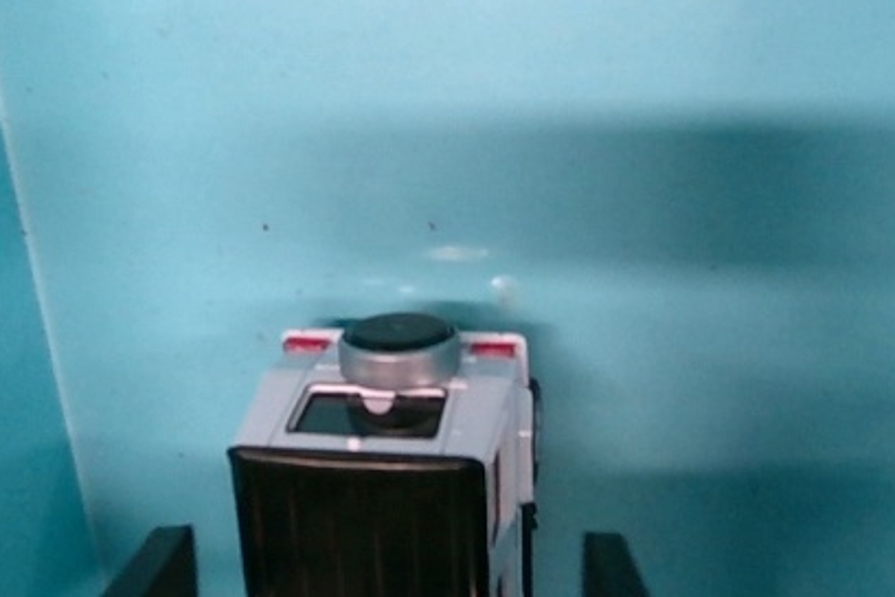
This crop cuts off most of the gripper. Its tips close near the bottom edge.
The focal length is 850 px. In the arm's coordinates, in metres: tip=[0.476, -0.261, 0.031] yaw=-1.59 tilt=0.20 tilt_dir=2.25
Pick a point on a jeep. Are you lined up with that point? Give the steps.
Jeep: pixel (382, 576)
Where the gripper would land: (394, 569)
Gap right in the picture ≈ 0.003 m
Gap up in the picture ≈ 0.014 m
Picture right, in the arm's axes = (cos(yaw), sin(yaw)) = (cos(-1.59), sin(-1.59)) = (-0.019, -1.000)
Picture up, in the arm's axes = (-sin(yaw), cos(yaw)) = (1.000, -0.019)
Move = gap right * picture right + gap up * picture up = 0.003 * (-0.019, -1.000) + 0.014 * (1.000, -0.019) = (0.014, -0.003) m
Target = tip + move = (0.476, -0.261) + (0.014, -0.003) = (0.490, -0.264) m
Distance to move = sqrt(0.014^2 + (-0.003)^2) = 0.014 m
Lined up (within 0.02 m)? 0.014 < 0.02, so yes
